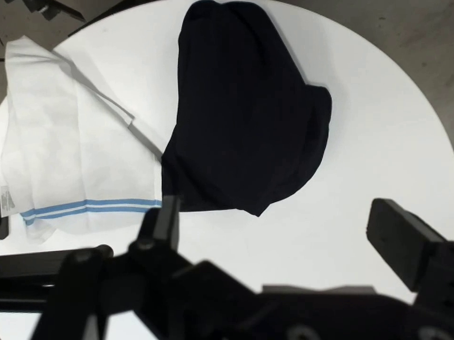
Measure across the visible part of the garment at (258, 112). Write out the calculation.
Physical span ≈ 21.1 cm
Edges: (179, 101), (329, 122)
Span in pixels = √((329 - 179)² + (122 - 101)²) = 151 px
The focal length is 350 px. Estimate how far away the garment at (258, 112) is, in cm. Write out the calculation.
Depth = focal length · physical span / span in pixels = 350 · 21.1 / 151 = 48.9 cm
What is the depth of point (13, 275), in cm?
35.6
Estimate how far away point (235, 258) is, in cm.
63.5
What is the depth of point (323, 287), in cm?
64.8
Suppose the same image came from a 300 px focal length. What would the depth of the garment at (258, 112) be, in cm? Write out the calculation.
Depth = focal length · physical span / span in pixels = 300 · 21.1 / 151 = 41.9 cm
